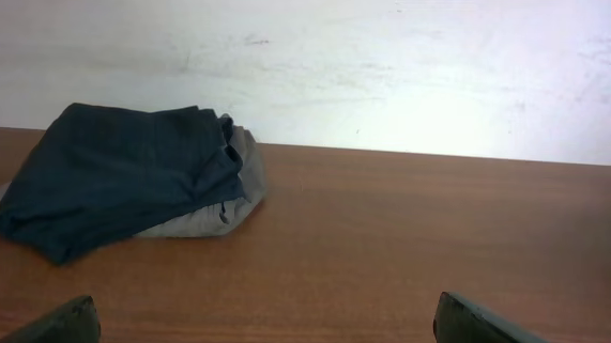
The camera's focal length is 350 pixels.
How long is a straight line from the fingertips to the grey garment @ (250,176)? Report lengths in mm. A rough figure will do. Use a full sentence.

Measured from the fingertips, the grey garment @ (250,176) is 388 millimeters away.

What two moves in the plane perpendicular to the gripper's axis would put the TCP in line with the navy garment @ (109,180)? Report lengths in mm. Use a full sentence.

Aligning the claw with the navy garment @ (109,180) in the tool frame takes 175 millimeters left and 85 millimeters down.

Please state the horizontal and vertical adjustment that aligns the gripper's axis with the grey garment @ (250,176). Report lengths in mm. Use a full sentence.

To line the gripper up with the grey garment @ (250,176) in its own frame, it should move 26 millimeters left and 122 millimeters down.

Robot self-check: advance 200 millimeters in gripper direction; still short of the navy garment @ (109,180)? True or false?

true

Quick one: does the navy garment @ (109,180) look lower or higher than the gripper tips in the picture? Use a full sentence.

The navy garment @ (109,180) is higher in the picture.

